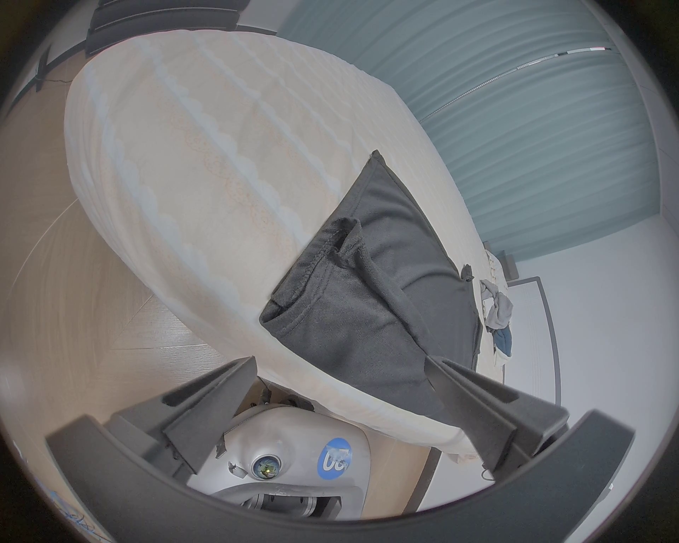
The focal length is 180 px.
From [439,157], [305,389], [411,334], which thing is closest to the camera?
[305,389]

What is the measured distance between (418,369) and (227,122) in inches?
13.41

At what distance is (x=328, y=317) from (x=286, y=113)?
23.2 cm

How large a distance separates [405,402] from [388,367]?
0.221 ft

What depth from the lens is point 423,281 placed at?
0.274 metres

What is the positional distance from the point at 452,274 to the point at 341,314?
34.9 cm

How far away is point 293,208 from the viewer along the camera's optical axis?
0.499 ft

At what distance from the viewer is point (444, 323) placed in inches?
11.82

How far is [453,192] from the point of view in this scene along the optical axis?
84.5 cm

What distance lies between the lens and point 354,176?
226mm

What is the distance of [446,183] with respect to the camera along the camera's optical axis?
0.778 m

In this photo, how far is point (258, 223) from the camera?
129 millimetres

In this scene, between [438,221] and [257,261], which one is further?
[438,221]

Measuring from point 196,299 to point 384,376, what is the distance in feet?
0.597

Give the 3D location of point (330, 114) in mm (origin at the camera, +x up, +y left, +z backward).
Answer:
(244, 12, -232)

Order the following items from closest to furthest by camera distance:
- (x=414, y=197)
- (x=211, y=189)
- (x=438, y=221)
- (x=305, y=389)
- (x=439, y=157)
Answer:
1. (x=211, y=189)
2. (x=305, y=389)
3. (x=414, y=197)
4. (x=438, y=221)
5. (x=439, y=157)

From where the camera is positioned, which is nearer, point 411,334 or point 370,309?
point 370,309

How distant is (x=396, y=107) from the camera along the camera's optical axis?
62.9 cm

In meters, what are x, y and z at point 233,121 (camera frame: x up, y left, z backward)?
(0.139, 0.097, -0.125)

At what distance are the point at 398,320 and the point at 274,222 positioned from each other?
163 millimetres

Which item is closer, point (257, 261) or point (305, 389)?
point (257, 261)

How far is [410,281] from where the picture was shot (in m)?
0.238

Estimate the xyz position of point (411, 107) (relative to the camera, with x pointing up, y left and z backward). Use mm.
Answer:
(1265, -563, -1067)
